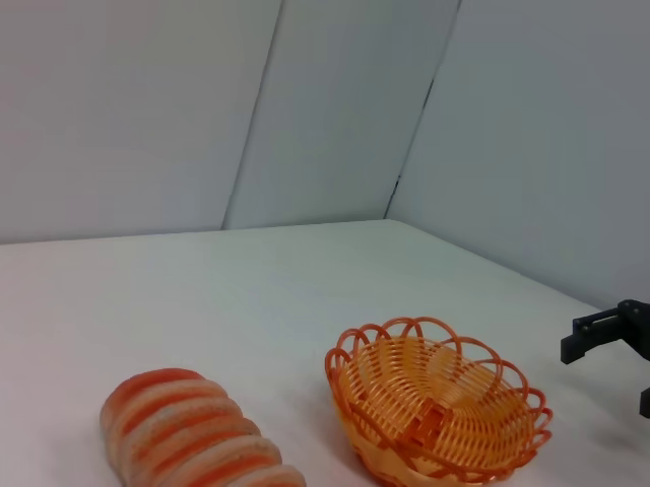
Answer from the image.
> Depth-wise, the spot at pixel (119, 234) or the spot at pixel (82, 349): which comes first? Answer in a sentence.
The spot at pixel (82, 349) is the nearer one.
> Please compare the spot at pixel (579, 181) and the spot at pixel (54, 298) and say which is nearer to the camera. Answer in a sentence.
The nearer one is the spot at pixel (54, 298).
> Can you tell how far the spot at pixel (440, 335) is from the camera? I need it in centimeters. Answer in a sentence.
That's 55.1 cm.
